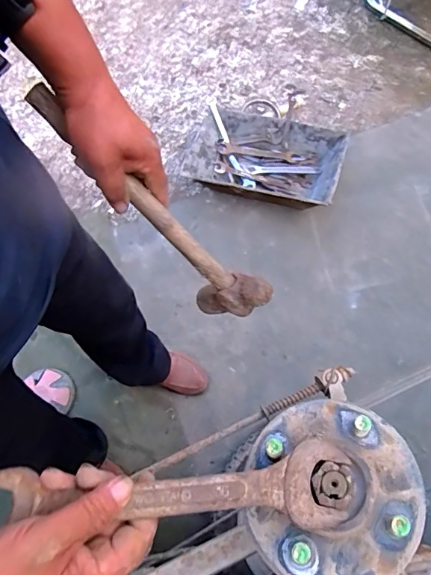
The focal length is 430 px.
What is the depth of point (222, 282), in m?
0.444
